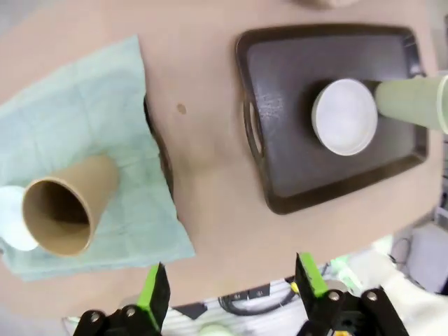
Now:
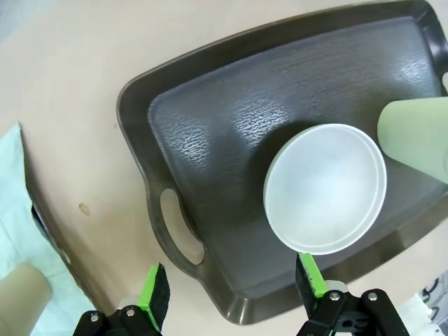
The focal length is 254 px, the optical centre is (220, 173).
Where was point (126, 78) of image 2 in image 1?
[237, 29]
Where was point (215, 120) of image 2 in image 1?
[284, 68]
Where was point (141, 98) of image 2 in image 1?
[245, 44]
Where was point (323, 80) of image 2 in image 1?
[342, 62]
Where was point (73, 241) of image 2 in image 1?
[165, 133]
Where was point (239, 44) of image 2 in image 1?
[303, 30]
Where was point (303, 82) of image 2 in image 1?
[332, 60]
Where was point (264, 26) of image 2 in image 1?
[318, 23]
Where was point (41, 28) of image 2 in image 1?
out of view
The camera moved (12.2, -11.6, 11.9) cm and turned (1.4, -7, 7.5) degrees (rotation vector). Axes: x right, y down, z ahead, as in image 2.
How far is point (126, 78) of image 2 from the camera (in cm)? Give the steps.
Same point in image 1: (237, 29)
Lens distortion: too large to triangulate
Depth ≈ 20.8 cm
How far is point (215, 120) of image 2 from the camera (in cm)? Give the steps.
Same point in image 1: (284, 68)
Lens distortion: too large to triangulate
Depth ≈ 22.7 cm
